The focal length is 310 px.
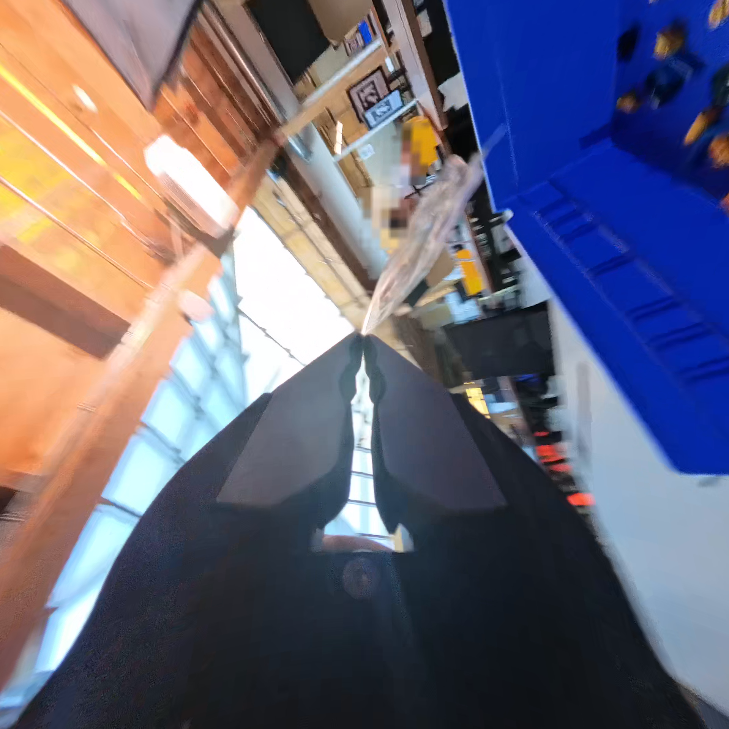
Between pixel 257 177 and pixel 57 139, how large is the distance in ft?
8.029

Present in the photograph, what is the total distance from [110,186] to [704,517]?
4008 millimetres

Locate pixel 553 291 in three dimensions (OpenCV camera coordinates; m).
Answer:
(0.143, -0.056, 0.232)

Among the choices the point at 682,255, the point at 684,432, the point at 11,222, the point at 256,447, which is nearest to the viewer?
the point at 256,447

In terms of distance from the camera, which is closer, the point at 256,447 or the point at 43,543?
the point at 256,447

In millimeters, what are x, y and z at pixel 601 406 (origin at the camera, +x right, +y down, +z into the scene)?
(507, 89, 653)

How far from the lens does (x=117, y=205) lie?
112.08 inches

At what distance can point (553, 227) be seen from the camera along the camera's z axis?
26.0cm

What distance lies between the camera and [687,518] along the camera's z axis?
0.429m

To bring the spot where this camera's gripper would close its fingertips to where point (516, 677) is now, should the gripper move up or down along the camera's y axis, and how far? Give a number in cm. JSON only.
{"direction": "down", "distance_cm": 5.6}

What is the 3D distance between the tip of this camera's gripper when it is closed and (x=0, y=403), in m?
2.719

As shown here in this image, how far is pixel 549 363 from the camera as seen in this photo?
1364mm

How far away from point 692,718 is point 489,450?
0.151 ft

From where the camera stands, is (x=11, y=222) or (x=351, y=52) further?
(x=351, y=52)

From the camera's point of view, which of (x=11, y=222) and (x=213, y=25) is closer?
(x=11, y=222)

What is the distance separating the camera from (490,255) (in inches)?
78.64

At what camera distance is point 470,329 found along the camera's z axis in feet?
4.193

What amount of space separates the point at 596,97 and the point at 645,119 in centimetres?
4.6

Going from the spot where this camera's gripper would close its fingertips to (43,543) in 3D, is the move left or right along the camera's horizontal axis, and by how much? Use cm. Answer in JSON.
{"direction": "left", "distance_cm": 144.1}

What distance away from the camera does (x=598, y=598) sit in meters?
0.051

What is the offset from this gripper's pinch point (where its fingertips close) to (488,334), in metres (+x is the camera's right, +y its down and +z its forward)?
(0.522, -0.110, 1.131)

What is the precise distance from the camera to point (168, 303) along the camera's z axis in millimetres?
2408

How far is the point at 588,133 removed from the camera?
10.43 inches

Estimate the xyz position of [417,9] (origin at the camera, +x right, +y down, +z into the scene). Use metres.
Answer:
(0.223, -1.485, 1.280)

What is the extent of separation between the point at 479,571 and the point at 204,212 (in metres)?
3.338

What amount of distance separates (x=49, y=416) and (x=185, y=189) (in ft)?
6.513

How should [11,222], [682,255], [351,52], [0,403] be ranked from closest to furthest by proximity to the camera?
[682,255] < [0,403] < [11,222] < [351,52]
